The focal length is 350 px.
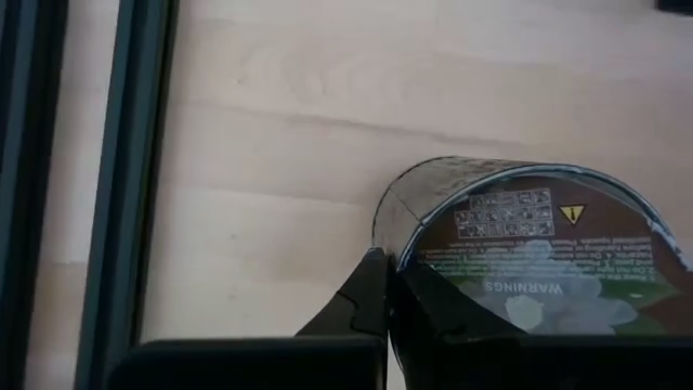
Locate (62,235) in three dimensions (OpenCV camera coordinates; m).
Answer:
(-0.143, 0.019, 0.173)

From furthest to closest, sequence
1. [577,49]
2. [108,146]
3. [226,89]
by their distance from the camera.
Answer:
[577,49]
[226,89]
[108,146]

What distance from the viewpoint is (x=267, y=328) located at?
0.629ft

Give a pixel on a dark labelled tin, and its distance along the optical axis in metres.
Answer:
(520, 255), 0.117 metres

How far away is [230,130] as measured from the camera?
0.189 meters

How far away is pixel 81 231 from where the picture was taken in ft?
0.571

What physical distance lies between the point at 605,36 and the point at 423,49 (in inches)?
4.50

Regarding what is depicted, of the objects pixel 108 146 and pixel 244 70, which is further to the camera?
pixel 244 70

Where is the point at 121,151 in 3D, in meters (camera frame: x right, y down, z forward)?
(-0.110, -0.023, 0.168)

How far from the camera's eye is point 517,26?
8.03 inches

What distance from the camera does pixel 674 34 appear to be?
0.701 feet

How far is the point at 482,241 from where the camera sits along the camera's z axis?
0.120m

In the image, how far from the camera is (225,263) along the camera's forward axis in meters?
0.189

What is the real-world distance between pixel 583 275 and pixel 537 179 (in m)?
0.034

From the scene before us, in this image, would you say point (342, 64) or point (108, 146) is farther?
point (342, 64)

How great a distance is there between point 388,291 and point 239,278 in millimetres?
129

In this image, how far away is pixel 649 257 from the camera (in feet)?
0.346

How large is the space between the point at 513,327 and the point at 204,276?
167 mm
